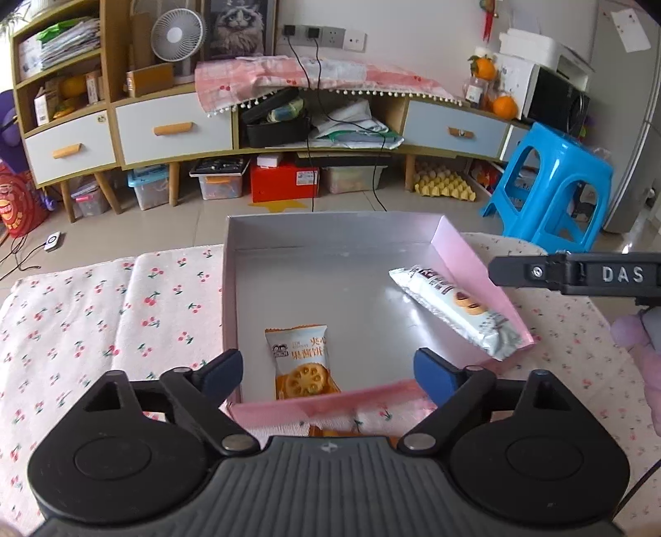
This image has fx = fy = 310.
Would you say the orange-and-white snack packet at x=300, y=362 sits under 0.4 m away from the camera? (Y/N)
Y.
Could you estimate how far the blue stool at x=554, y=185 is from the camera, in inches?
27.3 in.
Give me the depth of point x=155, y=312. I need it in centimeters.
25.0 cm.
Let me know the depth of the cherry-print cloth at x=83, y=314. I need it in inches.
9.2 in.
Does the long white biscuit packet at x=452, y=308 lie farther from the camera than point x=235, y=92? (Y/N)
N.
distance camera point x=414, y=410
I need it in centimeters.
21.6 cm.
